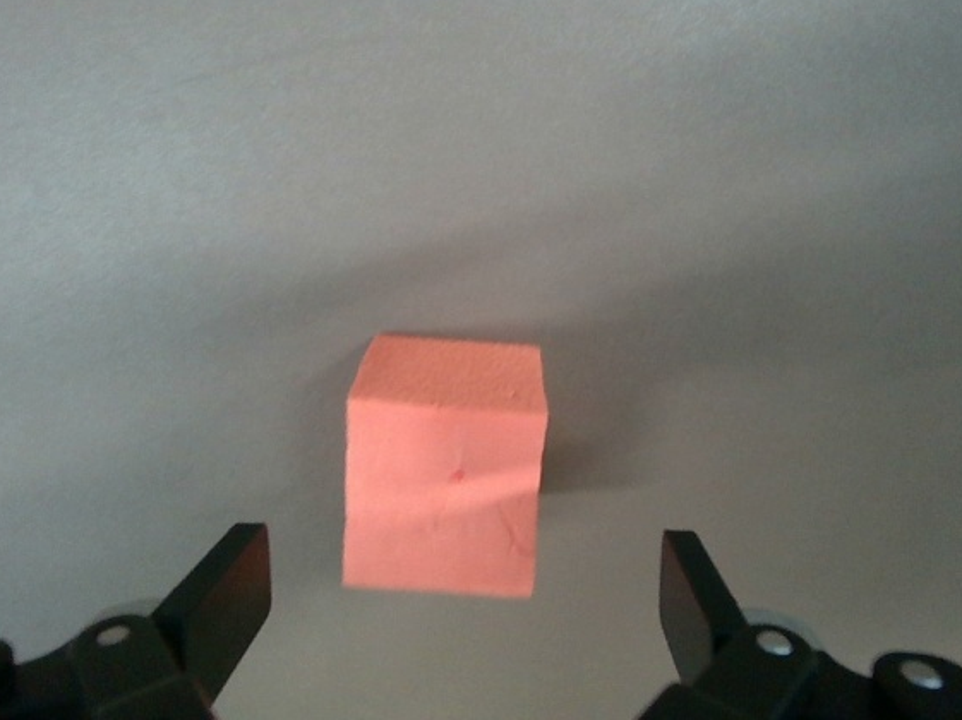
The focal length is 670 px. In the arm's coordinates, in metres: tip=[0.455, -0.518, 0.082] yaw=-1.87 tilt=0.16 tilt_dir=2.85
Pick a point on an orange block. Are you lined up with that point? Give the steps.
Orange block: pixel (446, 465)
Where the gripper would land: (471, 504)
Error right in the picture: about -0.007 m
Error up in the picture: about 0.013 m
Picture right, in the arm's axes = (cos(yaw), sin(yaw)) = (cos(-1.87), sin(-1.87)) = (-0.295, -0.956)
Picture up, in the arm's axes = (-sin(yaw), cos(yaw)) = (0.956, -0.295)
Move = error right * picture right + error up * picture up = -0.007 * (-0.295, -0.956) + 0.013 * (0.956, -0.295) = (0.014, 0.003) m
Target = tip + move = (0.455, -0.518) + (0.014, 0.003) = (0.469, -0.515) m
Length of the move = sqrt(0.014^2 + 0.003^2) = 0.014 m
Lined up (within 0.02 m)? 0.014 < 0.02, so yes
